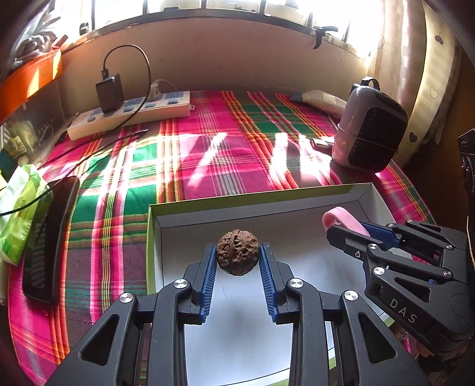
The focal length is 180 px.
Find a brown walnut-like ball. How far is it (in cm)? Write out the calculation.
Position in the image: (238, 248)
Edge pixels: (237, 229), (237, 275)
Size in the image = 275 − 229 = 46 px
True size ≈ 3.0 cm
Distance = focal length × true size ÷ size in the image = 180 × 3.0 ÷ 46 = 11.7 cm
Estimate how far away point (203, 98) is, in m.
0.345
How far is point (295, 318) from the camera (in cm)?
6.5
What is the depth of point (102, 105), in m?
0.229
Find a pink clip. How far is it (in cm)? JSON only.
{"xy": [337, 216], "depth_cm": 13.8}
